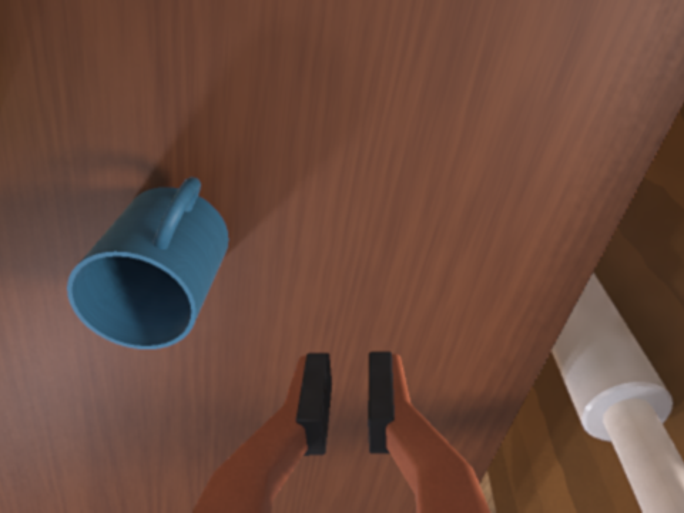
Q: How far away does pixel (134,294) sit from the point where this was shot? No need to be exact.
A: about 410mm
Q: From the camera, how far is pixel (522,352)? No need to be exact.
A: about 485mm
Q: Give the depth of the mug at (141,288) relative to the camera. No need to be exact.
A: about 419mm
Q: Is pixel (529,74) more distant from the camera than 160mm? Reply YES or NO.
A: YES
